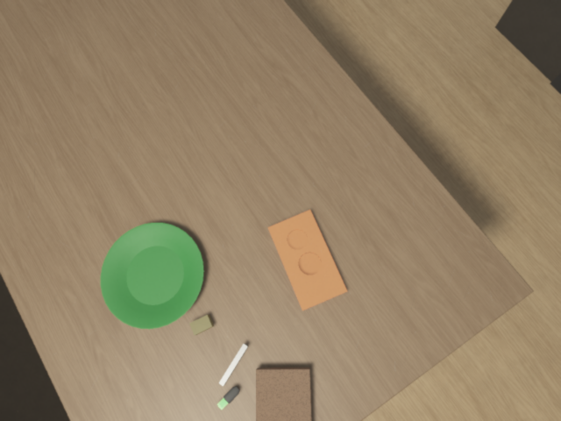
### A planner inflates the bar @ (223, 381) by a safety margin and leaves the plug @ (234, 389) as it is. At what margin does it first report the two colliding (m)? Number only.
0.012

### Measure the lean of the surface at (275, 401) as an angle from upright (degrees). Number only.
90

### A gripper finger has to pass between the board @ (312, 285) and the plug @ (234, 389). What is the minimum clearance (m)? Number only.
0.164

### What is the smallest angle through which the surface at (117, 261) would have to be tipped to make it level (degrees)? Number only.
24

